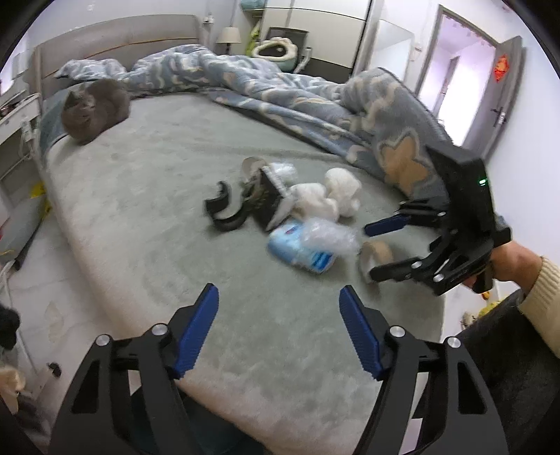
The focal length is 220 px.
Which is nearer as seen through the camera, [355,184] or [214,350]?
[214,350]

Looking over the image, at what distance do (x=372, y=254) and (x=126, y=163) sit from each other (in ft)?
1.440

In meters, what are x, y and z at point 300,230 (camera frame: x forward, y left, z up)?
(0.249, -0.026, 0.001)

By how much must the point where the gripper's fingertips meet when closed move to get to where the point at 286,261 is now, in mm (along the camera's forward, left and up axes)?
(106, -9, 2)

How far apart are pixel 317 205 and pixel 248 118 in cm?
44.0

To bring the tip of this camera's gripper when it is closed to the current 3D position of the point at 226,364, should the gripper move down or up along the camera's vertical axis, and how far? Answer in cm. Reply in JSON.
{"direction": "down", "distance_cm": 8.3}

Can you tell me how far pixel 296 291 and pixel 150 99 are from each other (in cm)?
95.4

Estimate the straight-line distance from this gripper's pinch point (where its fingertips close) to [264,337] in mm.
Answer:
79

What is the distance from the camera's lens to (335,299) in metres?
0.212

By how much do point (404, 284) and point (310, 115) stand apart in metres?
0.432

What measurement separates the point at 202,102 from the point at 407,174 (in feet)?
2.264

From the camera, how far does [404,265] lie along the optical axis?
0.175 metres

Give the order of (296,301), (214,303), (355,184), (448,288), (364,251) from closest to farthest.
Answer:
(214,303), (448,288), (296,301), (364,251), (355,184)

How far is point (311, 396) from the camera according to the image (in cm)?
14.7

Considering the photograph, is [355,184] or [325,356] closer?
[325,356]

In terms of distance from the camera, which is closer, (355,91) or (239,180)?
(239,180)

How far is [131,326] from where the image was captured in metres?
0.182

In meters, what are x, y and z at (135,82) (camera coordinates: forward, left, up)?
(0.612, 0.625, 0.657)

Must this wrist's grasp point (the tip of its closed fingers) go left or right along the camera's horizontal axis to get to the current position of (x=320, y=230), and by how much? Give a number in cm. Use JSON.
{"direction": "right", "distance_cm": 4.3}

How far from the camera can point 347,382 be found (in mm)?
155

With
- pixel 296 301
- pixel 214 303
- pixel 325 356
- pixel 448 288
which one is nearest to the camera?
pixel 214 303

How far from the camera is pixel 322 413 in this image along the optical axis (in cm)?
13.7

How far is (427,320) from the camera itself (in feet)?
0.668

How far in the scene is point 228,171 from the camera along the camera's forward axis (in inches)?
13.47

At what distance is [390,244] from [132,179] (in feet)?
1.392

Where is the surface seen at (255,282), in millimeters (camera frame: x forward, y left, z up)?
(214, 23, -52)

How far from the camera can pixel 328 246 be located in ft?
0.709
